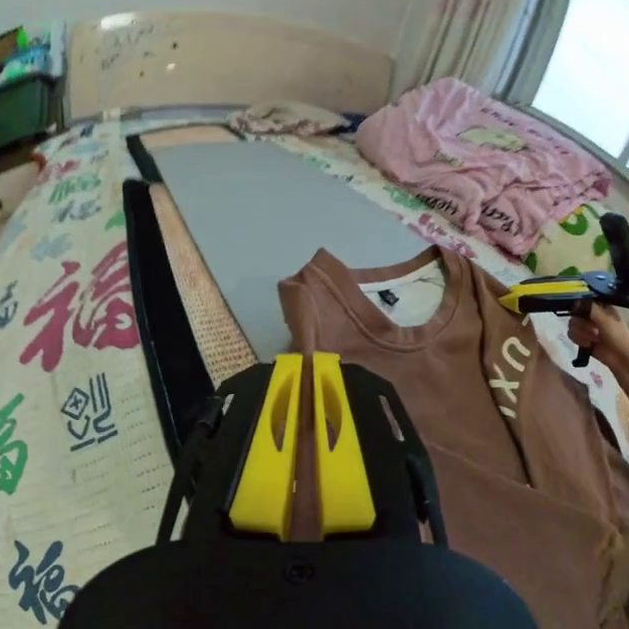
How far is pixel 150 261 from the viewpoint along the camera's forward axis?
1.423 feet

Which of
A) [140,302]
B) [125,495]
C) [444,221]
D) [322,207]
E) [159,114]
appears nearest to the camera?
[125,495]

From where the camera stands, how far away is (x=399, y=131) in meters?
1.154

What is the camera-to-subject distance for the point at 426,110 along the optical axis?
3.725 ft

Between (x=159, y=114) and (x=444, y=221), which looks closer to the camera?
(x=444, y=221)

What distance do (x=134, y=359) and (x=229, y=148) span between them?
1.050 metres

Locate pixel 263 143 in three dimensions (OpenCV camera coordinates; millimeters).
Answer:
(-225, -795, 1169)

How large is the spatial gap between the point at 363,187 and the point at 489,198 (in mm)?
479

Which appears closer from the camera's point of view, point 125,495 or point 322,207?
point 125,495

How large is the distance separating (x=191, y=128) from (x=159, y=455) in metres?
1.600

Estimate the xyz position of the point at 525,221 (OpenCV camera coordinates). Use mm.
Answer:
(798, -376, 879)

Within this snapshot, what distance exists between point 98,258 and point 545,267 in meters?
1.367

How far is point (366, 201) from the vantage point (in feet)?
2.829

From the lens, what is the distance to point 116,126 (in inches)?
47.53

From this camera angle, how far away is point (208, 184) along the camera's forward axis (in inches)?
28.68

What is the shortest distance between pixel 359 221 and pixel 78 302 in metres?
0.657

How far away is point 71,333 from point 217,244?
12.05 inches

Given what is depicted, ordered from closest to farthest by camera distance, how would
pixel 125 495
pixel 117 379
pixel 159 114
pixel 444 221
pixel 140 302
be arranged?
1. pixel 125 495
2. pixel 117 379
3. pixel 140 302
4. pixel 444 221
5. pixel 159 114

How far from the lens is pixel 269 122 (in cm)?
137.8

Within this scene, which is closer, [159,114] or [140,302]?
[140,302]

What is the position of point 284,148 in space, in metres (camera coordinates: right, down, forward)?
(-0.126, -0.750, 1.153)

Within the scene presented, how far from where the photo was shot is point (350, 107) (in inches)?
80.46

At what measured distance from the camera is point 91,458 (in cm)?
21.9
